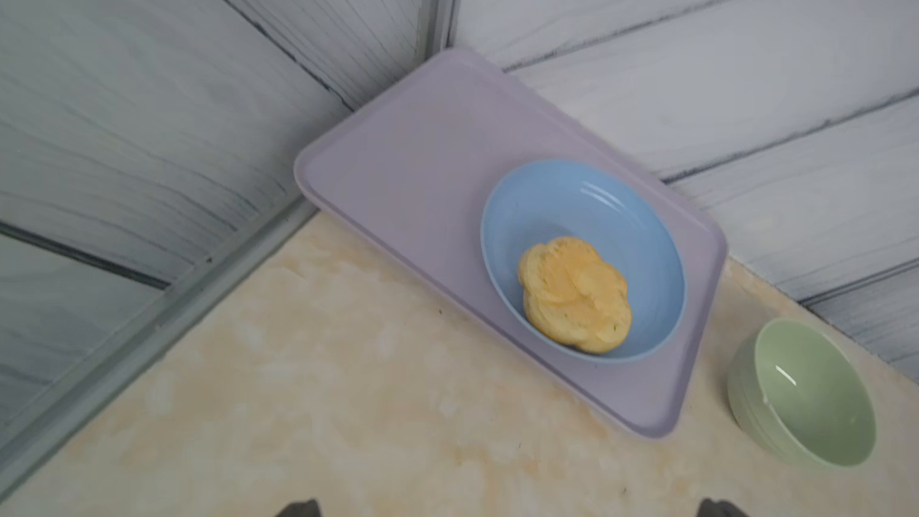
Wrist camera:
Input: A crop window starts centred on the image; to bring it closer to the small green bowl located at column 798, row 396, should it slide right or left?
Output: right
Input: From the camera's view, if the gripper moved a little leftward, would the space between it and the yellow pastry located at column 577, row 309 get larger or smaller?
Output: larger
